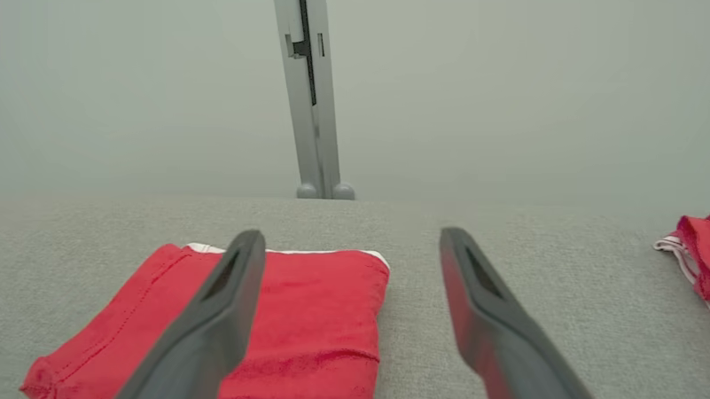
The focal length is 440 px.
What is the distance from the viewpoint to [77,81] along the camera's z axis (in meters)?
0.796

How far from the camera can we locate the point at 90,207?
19.19 inches

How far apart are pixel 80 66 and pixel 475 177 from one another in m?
0.738

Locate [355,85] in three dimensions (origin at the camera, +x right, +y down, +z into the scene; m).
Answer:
(0.001, -0.185, 0.716)

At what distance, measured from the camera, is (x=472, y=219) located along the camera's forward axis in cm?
42.1

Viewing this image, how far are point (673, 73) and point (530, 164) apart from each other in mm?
225

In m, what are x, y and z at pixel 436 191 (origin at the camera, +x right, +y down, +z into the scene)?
(0.142, -0.015, 0.778)

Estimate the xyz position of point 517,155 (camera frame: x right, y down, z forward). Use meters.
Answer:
(0.262, -0.071, 0.724)

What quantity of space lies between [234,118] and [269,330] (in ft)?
1.991

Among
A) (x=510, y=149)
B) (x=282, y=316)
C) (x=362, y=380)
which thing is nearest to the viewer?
(x=362, y=380)

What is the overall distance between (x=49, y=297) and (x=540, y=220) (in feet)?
1.400

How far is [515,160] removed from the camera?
729mm

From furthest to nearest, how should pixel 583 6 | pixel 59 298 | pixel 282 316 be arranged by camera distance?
pixel 583 6 → pixel 59 298 → pixel 282 316

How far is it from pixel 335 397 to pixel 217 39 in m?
0.661

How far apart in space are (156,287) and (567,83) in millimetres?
631

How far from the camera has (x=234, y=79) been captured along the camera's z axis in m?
0.746

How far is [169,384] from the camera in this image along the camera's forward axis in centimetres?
6.7

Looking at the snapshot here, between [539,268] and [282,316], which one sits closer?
[282,316]

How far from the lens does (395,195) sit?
79.6cm

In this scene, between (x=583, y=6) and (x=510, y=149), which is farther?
(x=510, y=149)

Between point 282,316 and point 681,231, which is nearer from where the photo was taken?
point 282,316

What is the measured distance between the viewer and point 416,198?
0.791 m

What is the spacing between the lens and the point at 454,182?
76.4 centimetres
